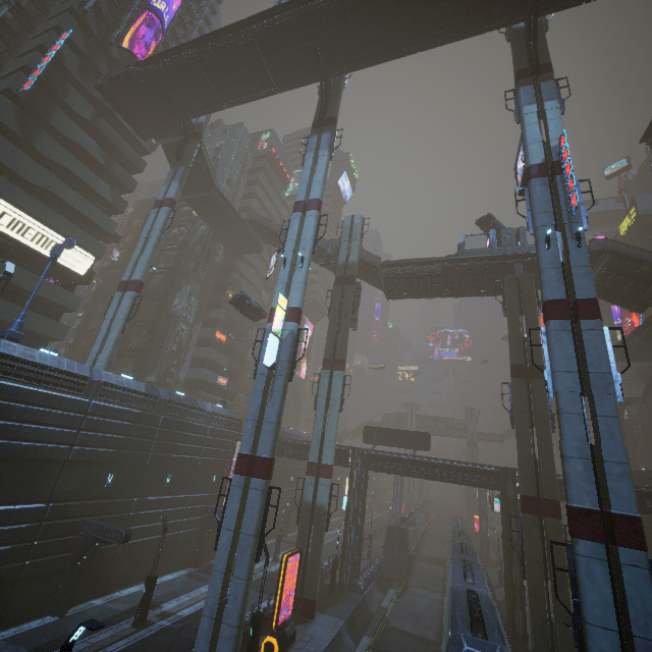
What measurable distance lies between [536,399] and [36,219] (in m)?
42.7

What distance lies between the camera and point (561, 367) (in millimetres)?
14617

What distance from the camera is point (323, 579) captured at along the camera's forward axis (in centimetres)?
3050

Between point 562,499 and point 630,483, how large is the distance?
61.5ft

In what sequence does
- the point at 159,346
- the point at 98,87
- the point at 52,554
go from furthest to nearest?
1. the point at 159,346
2. the point at 98,87
3. the point at 52,554

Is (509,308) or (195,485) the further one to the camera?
(195,485)

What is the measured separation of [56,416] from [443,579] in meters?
45.6

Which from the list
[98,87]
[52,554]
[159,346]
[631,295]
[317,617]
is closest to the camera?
[52,554]

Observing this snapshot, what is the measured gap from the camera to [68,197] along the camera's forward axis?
3061 cm

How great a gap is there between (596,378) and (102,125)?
4593 cm

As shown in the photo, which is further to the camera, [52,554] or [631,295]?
[631,295]

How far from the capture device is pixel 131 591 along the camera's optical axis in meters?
23.2

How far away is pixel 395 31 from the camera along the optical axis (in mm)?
24844

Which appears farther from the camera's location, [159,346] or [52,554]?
[159,346]

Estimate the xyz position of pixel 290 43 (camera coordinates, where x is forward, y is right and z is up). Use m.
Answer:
(26.55, -2.86, 23.02)

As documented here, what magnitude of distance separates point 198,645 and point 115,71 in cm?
4476

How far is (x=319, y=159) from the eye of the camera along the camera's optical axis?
26000 millimetres

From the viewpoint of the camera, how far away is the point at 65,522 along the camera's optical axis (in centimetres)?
1972

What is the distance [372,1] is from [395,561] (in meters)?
50.1

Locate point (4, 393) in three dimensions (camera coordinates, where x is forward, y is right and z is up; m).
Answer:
(17.05, -16.81, -3.54)

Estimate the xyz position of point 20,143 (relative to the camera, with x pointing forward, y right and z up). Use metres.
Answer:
(27.84, -26.06, 15.62)

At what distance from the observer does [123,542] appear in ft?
63.7

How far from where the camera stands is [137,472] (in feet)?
80.2
